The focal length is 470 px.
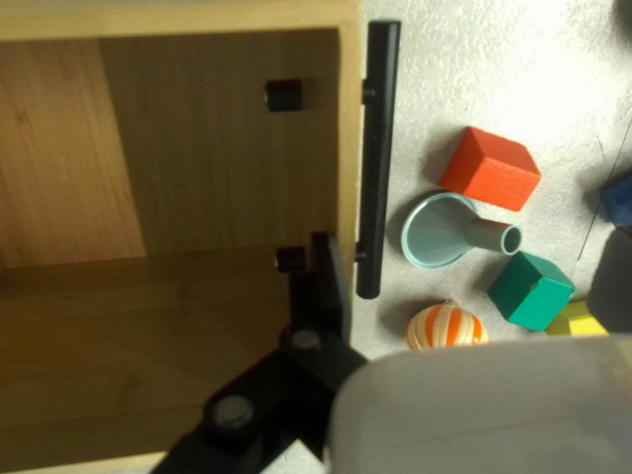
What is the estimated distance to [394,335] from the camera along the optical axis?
36.0cm

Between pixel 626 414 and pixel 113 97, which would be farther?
pixel 113 97

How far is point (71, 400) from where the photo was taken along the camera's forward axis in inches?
7.48

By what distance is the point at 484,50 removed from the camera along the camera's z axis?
260mm

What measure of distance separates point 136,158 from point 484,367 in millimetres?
219

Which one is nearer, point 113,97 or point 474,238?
point 113,97

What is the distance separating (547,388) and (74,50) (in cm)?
23.3

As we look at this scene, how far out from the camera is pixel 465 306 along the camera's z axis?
1.157ft

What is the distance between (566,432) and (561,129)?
0.26m

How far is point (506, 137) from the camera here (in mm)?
287

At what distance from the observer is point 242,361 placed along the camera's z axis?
0.21m

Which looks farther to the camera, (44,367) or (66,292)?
(66,292)

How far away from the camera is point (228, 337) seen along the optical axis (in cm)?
22.1

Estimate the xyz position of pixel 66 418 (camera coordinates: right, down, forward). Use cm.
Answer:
(-9.8, 7.2, 18.1)

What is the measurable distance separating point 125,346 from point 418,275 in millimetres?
200

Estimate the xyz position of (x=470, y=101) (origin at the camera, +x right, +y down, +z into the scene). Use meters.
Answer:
(0.088, -0.077, 0.274)

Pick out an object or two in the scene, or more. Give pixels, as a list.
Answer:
- open drawer (142, 21)

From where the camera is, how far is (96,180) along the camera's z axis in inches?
9.90
